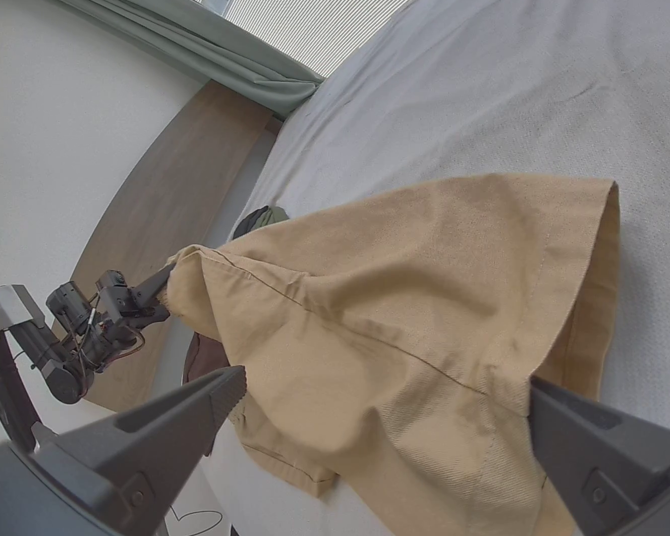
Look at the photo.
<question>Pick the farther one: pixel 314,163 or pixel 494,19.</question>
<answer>pixel 314,163</answer>
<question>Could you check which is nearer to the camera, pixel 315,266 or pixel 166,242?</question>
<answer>pixel 315,266</answer>
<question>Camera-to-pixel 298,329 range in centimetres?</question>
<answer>approx. 19.4 cm</answer>
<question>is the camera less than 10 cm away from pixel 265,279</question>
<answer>no</answer>
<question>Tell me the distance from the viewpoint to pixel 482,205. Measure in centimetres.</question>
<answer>approx. 11.7 cm</answer>
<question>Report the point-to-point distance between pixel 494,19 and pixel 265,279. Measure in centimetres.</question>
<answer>approx. 43.1 cm</answer>
